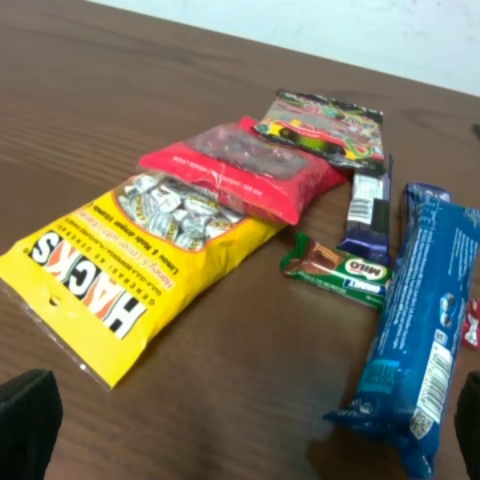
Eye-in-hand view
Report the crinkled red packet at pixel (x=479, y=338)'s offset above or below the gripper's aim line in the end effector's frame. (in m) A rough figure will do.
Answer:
down by 0.10 m
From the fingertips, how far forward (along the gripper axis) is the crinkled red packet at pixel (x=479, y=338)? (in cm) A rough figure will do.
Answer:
about 15 cm
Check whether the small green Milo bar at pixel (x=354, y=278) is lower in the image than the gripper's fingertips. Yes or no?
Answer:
no
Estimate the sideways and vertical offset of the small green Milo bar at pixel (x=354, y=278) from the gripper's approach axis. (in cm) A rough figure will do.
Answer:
right by 6 cm, down by 7 cm
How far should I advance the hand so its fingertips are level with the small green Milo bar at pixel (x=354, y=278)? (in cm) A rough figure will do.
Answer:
about 17 cm
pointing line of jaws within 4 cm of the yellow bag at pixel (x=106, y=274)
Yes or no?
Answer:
no
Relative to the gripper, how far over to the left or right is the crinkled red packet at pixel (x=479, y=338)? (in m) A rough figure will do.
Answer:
right by 0.14 m
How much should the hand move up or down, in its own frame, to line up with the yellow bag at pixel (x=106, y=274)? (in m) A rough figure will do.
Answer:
down by 0.05 m
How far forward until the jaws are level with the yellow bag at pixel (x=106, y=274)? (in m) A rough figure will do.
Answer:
about 0.14 m
